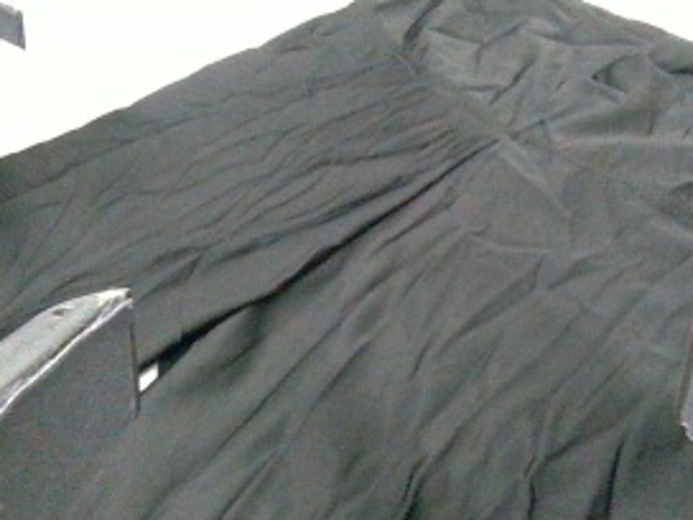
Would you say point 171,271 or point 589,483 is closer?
point 589,483

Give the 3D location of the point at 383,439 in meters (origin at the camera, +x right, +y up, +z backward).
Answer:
(0.012, -0.060, -0.183)

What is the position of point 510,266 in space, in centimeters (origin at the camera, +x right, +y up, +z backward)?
(6.6, -0.3, -22.1)

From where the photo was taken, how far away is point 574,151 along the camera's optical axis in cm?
25.5

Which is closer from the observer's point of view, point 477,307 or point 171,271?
point 477,307

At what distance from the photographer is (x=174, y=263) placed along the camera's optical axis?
0.799ft

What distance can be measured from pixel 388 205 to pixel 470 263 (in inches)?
1.87

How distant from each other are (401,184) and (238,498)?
15.0 centimetres

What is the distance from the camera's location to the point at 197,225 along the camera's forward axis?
25.8 centimetres

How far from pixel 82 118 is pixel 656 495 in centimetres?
33.6

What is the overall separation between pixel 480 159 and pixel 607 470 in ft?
0.48

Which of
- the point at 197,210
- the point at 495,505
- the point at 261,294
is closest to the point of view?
the point at 495,505

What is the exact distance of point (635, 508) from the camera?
16.1 cm

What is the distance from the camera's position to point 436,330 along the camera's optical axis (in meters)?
0.21

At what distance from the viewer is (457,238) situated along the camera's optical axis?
232 mm

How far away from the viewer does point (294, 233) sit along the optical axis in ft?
0.81

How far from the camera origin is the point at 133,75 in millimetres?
354

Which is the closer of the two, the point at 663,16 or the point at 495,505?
the point at 495,505

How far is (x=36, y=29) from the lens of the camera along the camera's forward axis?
41.2cm

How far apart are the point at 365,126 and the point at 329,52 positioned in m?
0.08

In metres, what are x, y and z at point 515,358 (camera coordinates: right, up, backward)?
(0.060, -0.035, -0.196)

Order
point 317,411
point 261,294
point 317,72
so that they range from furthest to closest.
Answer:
point 317,72
point 261,294
point 317,411

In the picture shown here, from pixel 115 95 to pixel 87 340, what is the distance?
30.7 centimetres
